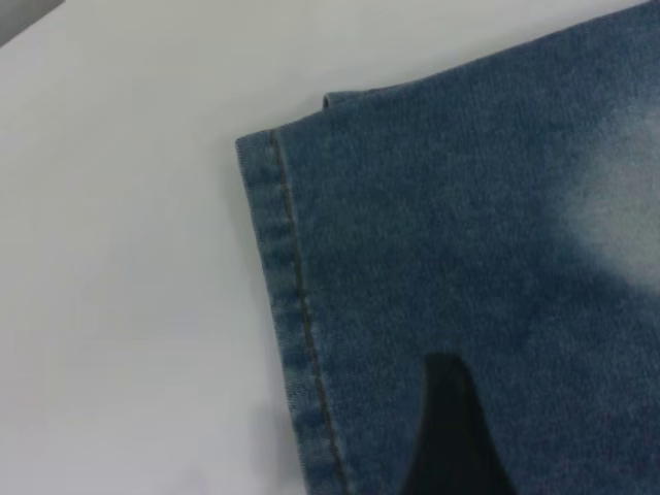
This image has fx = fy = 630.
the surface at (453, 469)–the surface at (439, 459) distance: 0.3 cm
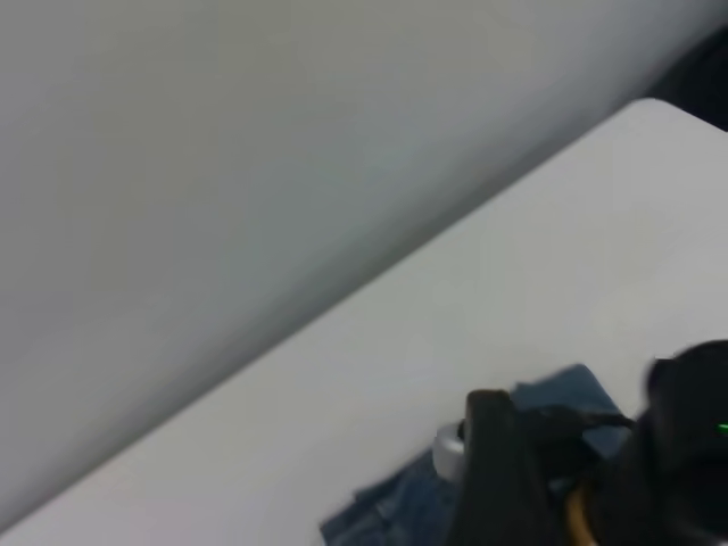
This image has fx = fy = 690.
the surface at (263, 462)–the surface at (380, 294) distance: 17.5 cm
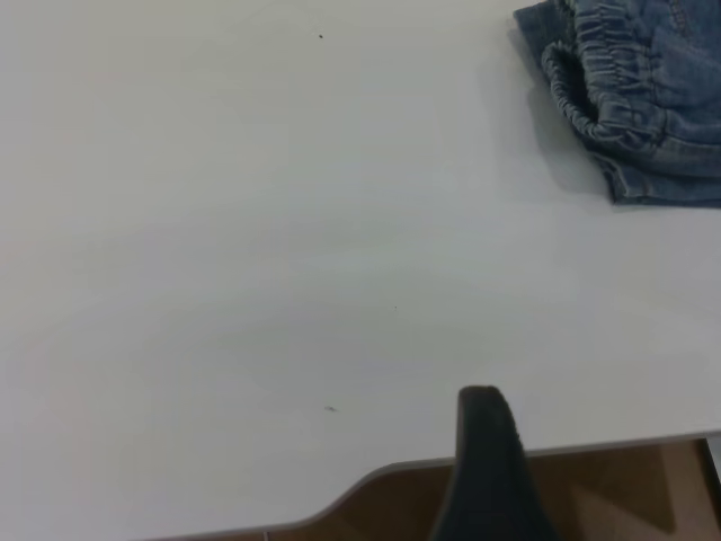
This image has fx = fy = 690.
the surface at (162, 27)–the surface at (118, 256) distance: 15.7 cm
